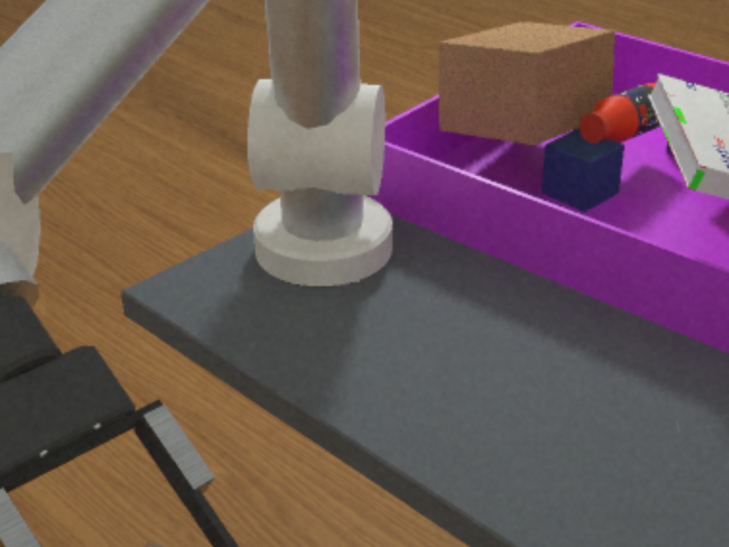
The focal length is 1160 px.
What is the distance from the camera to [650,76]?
4.416 feet

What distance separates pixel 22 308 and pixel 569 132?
0.66 m

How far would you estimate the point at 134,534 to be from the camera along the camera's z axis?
6.219ft

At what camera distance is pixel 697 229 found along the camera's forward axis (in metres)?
1.12

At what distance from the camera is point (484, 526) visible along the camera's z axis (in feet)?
2.61

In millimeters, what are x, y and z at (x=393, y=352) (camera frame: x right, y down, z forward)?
(24, 66, 963)

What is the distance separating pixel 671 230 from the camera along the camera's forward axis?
43.85 inches

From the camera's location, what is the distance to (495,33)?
46.83 inches

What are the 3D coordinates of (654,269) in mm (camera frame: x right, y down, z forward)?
(246, -3, 967)

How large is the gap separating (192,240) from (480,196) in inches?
65.97

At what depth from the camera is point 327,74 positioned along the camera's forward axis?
95.6 centimetres

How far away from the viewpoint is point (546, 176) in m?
1.17

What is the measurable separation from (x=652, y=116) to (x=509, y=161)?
15.9cm
